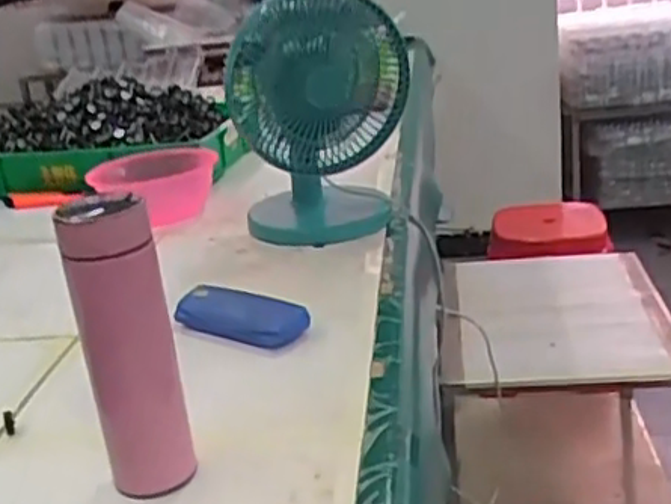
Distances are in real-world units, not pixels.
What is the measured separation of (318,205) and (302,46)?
0.219m

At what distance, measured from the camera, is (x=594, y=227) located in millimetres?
2076

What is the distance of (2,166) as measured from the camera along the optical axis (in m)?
1.474

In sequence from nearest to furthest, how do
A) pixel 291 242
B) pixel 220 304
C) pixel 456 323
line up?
pixel 220 304
pixel 291 242
pixel 456 323

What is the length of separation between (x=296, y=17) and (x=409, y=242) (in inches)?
13.08

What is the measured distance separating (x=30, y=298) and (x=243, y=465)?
1.817ft

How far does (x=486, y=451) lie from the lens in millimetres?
1911

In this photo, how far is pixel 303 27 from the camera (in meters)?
1.123

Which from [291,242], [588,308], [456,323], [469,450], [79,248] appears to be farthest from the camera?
[469,450]

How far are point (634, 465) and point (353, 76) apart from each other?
101.9 cm

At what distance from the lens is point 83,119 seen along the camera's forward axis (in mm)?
1522

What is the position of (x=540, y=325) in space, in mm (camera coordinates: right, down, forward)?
(355, 127, 1488)

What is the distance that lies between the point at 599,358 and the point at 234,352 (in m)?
0.723

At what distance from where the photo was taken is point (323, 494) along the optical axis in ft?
2.041

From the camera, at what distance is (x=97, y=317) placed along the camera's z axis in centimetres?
59.2

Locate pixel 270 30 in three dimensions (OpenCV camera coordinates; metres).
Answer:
(-0.091, -0.309, 1.201)

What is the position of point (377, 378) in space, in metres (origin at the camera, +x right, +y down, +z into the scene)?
(0.038, 0.112, 0.762)

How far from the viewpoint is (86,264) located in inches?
22.34

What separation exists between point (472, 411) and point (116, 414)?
4.133 feet

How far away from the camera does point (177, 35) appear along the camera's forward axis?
8.886 ft

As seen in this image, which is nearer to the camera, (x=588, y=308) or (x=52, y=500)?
(x=52, y=500)

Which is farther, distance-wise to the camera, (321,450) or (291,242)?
(291,242)

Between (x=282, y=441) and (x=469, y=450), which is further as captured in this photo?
(x=469, y=450)
